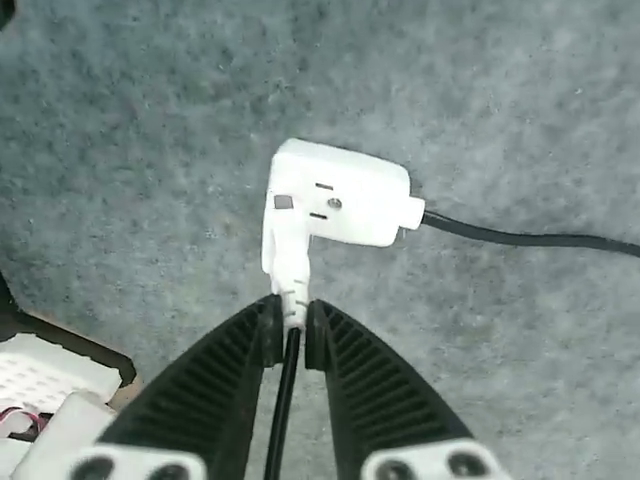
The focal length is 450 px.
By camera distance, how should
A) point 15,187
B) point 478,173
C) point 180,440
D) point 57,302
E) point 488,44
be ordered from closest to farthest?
point 180,440
point 488,44
point 478,173
point 15,187
point 57,302

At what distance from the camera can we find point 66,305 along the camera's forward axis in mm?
224

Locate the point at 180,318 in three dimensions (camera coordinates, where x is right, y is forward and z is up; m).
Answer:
(-0.074, 0.222, -0.038)

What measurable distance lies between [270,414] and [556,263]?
0.550ft

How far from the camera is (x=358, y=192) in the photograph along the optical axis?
0.526ft

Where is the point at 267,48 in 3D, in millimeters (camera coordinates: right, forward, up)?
(-22, 156, 66)

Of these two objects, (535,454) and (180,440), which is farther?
(535,454)

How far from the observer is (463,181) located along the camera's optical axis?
0.174m

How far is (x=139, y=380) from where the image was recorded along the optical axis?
9.84 inches

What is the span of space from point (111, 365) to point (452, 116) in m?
0.209

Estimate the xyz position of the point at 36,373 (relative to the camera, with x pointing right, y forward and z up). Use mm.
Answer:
(-145, 223, -66)

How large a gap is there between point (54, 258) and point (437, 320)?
0.589 ft

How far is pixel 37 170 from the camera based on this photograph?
187mm

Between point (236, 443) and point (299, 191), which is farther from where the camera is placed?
point (299, 191)

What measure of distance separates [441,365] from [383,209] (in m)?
0.100

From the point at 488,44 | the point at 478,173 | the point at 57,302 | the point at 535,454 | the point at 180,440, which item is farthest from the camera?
the point at 535,454

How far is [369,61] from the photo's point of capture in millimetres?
155

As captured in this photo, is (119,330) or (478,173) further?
(119,330)

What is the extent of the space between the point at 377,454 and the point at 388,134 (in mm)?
119

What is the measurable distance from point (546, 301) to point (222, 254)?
0.471 feet

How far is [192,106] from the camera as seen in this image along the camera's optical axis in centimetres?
16.8

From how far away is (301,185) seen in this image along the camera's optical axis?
0.160m

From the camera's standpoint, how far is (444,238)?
0.187 metres
